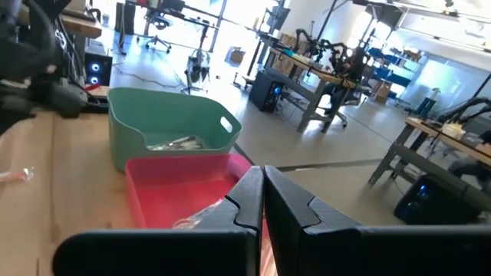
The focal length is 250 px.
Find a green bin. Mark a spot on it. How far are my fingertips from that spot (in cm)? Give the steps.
Where the fingertips would meet: pixel (268, 178), depth ~ 10.9 cm
Green bin: pixel (156, 117), depth ~ 61.5 cm
Ahead = object depth - fingertip depth = 61.5 - 10.9 = 50.6 cm
Right of the fingertips ~ -22.7 cm
Down from the fingertips ~ -6.4 cm
Total distance = sqrt(ahead**2 + right**2 + down**2) = sqrt(50.6**2 + (-22.7)**2 + (-6.4)**2) = 55.8 cm
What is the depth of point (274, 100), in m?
3.633
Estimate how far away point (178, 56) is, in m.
4.418
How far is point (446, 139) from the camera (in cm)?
213.7
